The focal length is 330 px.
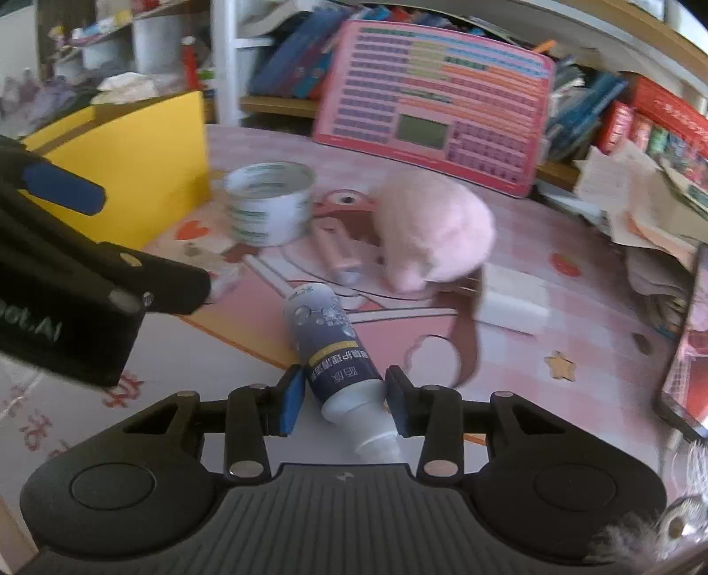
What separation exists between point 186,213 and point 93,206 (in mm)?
153

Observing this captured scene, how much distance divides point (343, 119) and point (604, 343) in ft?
1.387

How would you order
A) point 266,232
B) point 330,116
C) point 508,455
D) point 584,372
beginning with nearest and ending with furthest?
point 508,455 < point 584,372 < point 266,232 < point 330,116

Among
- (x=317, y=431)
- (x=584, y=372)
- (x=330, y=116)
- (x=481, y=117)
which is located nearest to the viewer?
(x=317, y=431)

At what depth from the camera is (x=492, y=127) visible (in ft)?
1.171

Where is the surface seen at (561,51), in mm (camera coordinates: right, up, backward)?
(322, 356, -304)

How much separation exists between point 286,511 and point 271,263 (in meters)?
0.216

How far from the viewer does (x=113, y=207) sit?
0.690 feet

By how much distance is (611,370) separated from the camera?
184mm

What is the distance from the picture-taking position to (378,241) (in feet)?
0.910

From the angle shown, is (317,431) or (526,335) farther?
(526,335)

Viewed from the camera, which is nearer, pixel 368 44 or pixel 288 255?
pixel 288 255

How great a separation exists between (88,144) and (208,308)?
6.06 inches

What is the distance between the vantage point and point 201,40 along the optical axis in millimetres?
702

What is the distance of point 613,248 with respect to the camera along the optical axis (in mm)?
312

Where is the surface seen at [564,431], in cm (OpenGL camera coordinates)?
(5.4, -3.3, -6.2)

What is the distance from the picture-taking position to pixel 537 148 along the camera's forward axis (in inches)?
13.45

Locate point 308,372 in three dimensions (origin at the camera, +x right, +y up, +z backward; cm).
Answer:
(-1.5, -3.4, -14.0)

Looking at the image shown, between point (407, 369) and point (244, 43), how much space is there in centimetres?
60.6

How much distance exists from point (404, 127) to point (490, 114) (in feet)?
0.387

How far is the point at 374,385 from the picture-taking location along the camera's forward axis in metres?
0.126

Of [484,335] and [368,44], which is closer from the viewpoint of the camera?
[484,335]

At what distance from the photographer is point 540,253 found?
28.6 centimetres
